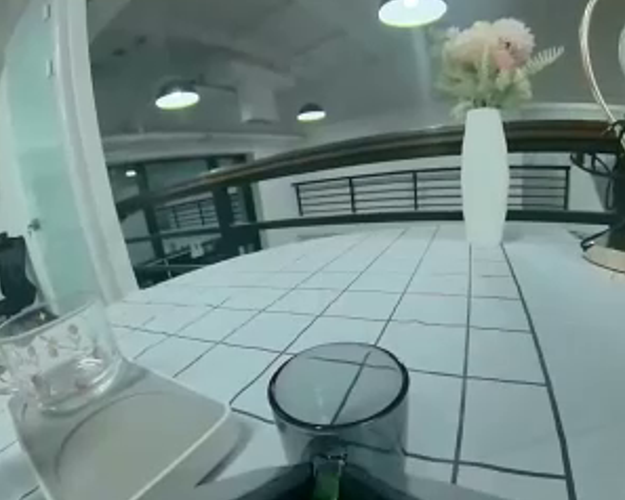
- What is the distance between the camera and pixel 480,139? In meters, please.
- 0.437 m.
- how far away is pixel 529,314 from the camera in this shot
In meters, please.
- 0.230 m.
- How far is pixel 421,469 from where the picture was taken? In meters, please.
- 0.110 m.
- Verify: pixel 573,375 has smaller depth from the camera than pixel 268,38.
- Yes.
- Measured from the camera, is pixel 83,213 farther than pixel 102,97?
- No.
